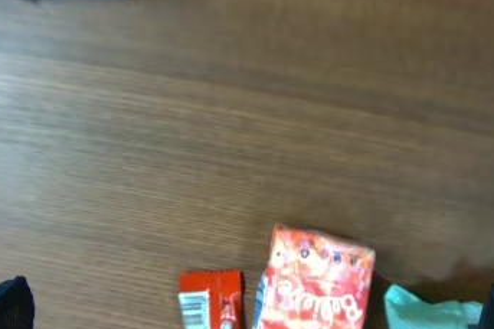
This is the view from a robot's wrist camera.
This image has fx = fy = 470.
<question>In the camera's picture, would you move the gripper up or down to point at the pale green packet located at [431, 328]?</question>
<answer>down</answer>
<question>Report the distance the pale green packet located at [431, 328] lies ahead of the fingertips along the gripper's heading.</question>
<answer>~0.102 meters</answer>
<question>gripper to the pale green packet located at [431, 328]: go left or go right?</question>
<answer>right</answer>
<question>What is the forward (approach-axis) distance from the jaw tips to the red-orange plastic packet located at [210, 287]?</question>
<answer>~0.128 meters</answer>
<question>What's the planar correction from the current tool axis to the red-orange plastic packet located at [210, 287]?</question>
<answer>0.026 meters left, then 0.113 meters down</answer>
